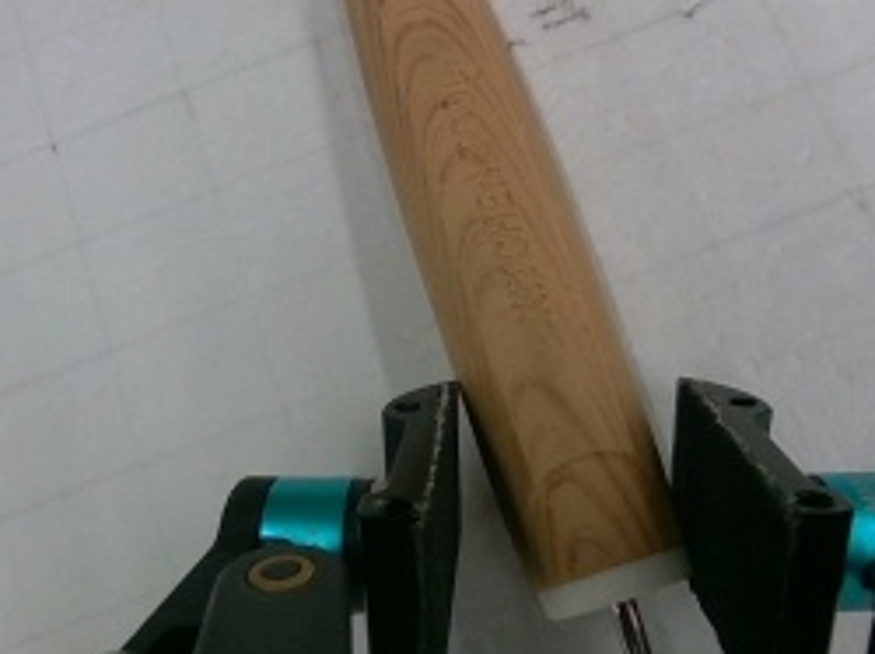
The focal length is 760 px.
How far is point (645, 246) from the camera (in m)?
0.117
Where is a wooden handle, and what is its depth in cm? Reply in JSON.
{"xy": [523, 316], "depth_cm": 9.7}
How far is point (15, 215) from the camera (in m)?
0.127
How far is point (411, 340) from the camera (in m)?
0.118
